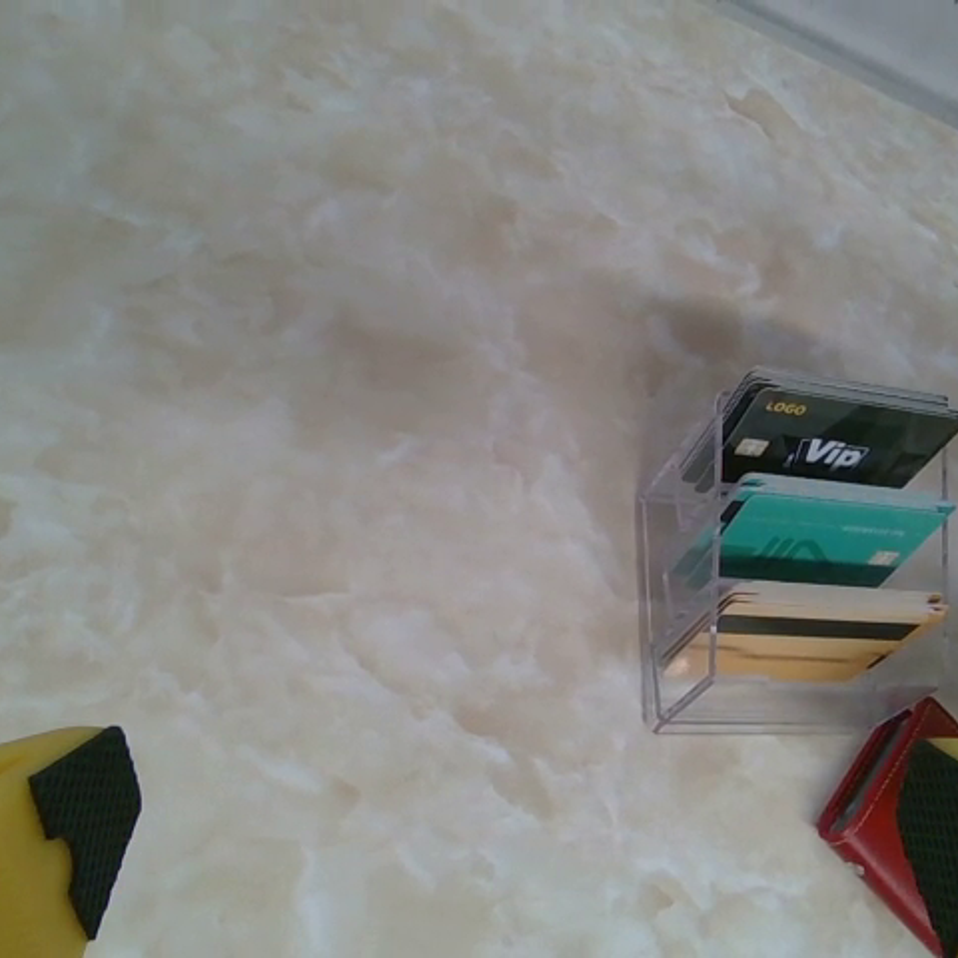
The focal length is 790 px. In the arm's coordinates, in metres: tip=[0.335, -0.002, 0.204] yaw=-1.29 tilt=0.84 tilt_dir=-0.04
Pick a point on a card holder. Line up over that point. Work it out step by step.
Card holder: at (869, 811)
Spot straight below the gripper: (329, 761)
Gap right in the picture: about 0.204 m
Gap up in the picture: about -0.017 m
Picture right, in the arm's axes = (cos(yaw), sin(yaw)) = (cos(-1.29), sin(-1.29)) = (0.277, -0.961)
Picture up, in the arm's axes = (-sin(yaw), cos(yaw)) = (0.961, 0.277)
Move = gap right * picture right + gap up * picture up = 0.204 * (0.277, -0.961) + (-0.017) * (0.961, 0.277) = (0.040, -0.201) m
Target = tip + move = (0.335, -0.002) + (0.040, -0.201) = (0.375, -0.203) m
Length of the move = sqrt(0.040^2 + (-0.201)^2) = 0.205 m
Lined up already (within 0.02 m)? 0.205 >= 0.02, so no
